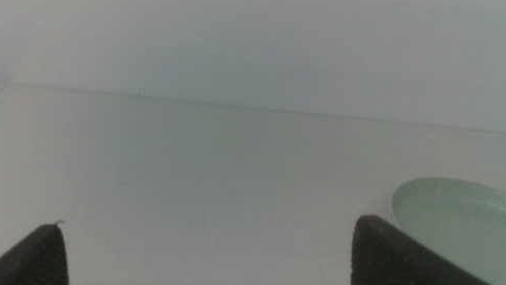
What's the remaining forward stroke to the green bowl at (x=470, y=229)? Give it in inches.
10.9
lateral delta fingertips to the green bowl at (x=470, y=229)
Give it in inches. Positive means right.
10.1
